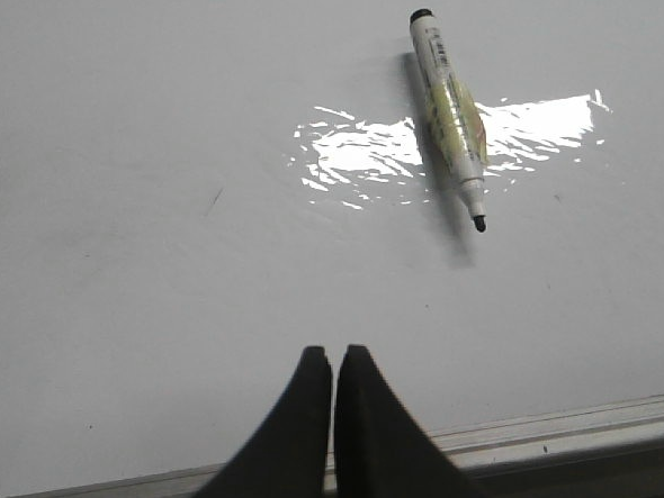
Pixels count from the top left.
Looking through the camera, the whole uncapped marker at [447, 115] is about 11 inches away.
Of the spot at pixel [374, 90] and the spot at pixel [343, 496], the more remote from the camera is the spot at pixel [374, 90].
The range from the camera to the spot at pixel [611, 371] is 10 inches.
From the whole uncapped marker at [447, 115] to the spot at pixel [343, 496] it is 9 inches.
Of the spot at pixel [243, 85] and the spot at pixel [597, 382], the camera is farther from the spot at pixel [243, 85].
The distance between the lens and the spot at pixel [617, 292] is 11 inches.
